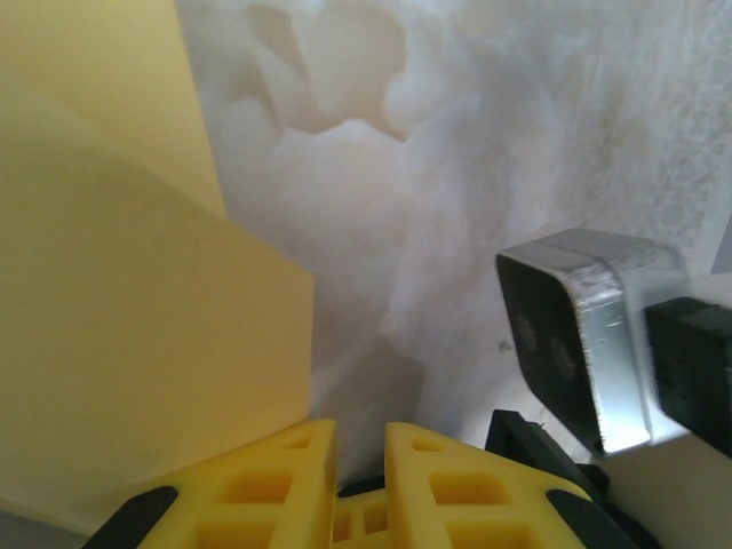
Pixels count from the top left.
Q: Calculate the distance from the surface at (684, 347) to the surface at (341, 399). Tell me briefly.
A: Around 7.6 centimetres, point to point.
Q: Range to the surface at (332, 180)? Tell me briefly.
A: Looks like 9.6 centimetres.
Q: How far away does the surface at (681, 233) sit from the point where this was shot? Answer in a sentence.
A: I'd say 35.1 centimetres.
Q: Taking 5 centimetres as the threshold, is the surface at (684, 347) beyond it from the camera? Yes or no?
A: yes
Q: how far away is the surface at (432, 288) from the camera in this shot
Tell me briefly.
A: Somewhere near 13.4 centimetres.
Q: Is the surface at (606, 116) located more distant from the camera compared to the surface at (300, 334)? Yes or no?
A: yes
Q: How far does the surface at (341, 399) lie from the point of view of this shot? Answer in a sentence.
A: That's 11.9 centimetres.
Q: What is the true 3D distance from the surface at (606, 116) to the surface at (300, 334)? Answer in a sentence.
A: I get 16.6 centimetres.
